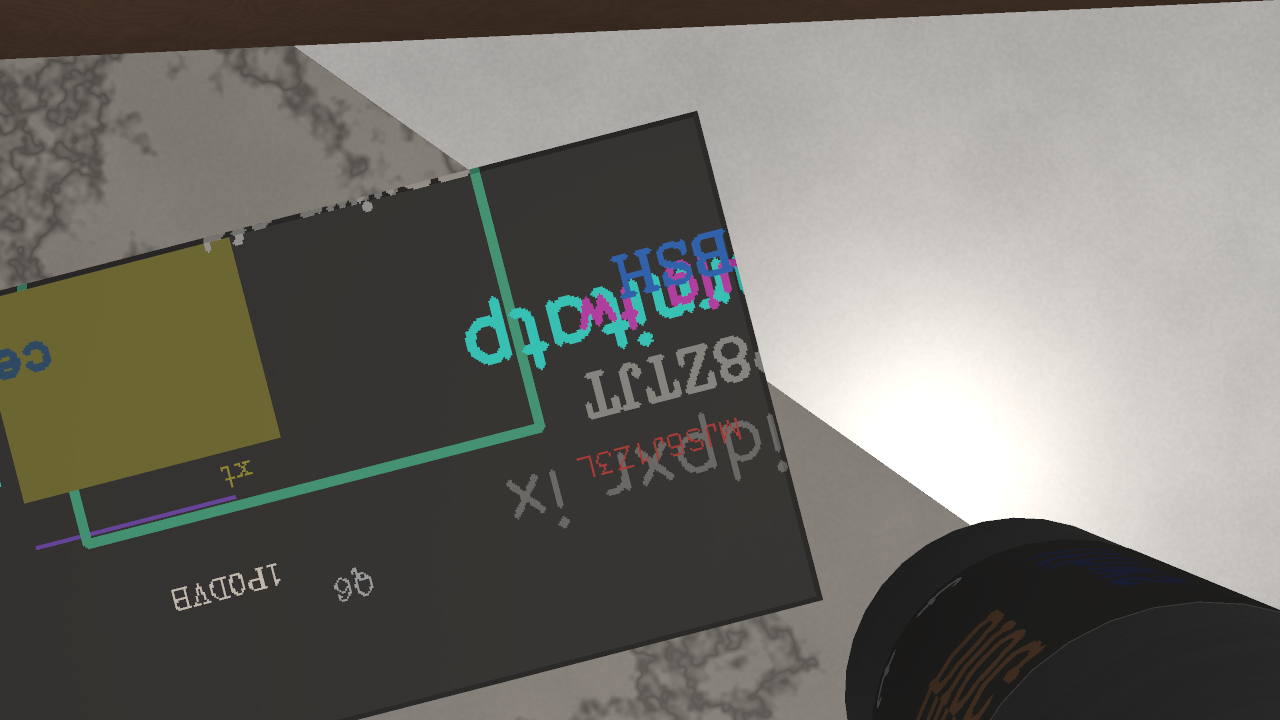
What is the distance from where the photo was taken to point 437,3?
1.019 feet

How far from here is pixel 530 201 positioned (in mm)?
271

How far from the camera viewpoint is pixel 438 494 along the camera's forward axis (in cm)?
27.2

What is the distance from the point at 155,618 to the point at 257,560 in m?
0.02

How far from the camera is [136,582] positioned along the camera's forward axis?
0.27 m

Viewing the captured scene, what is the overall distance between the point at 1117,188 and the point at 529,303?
0.12m

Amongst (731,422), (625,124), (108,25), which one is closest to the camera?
(731,422)

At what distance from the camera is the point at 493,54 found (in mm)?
345

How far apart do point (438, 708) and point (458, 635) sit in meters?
0.08

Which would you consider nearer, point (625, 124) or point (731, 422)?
point (731, 422)

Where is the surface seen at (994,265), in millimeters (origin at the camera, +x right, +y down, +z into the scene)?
(61, -16, 346)

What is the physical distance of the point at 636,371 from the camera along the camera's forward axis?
0.891ft

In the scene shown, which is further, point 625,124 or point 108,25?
point 625,124

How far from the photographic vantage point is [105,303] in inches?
10.69

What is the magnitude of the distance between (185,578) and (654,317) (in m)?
0.07

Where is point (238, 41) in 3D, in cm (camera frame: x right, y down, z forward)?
(-6.7, -5.3, 33.8)

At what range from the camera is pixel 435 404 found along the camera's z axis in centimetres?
27.2

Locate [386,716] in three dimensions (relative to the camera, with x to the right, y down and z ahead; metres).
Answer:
(-0.044, 0.062, 0.349)

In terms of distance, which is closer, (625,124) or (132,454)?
(132,454)

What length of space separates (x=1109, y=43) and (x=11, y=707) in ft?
0.68

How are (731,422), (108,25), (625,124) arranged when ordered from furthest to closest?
1. (625,124)
2. (108,25)
3. (731,422)

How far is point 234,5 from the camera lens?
30.4 cm
